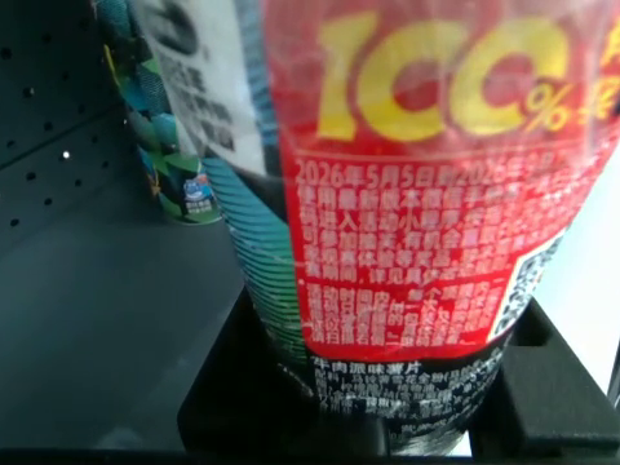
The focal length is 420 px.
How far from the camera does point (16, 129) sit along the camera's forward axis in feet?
0.896

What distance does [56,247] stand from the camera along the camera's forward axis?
306mm

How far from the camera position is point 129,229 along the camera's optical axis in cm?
32.1

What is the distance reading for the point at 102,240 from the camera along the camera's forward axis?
312 mm

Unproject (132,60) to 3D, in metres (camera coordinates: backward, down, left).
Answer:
(-0.216, -0.085, 0.087)

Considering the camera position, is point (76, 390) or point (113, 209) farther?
point (113, 209)

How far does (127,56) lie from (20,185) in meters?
0.137

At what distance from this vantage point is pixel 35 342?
263mm

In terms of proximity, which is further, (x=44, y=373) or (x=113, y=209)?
(x=113, y=209)

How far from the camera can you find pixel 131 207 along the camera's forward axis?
334 mm

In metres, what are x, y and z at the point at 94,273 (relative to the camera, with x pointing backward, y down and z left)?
(-0.295, 0.028, 0.145)

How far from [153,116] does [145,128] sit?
0.012 metres

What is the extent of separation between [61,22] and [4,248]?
0.152 m

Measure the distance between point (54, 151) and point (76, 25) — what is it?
83 mm

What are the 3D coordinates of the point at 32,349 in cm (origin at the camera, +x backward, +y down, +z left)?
(-26.0, 7.0, 16.4)

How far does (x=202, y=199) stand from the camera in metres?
0.299

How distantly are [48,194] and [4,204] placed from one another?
0.090ft

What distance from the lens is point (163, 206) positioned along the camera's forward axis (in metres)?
0.315

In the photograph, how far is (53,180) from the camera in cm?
30.7

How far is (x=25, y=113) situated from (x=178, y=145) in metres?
0.100
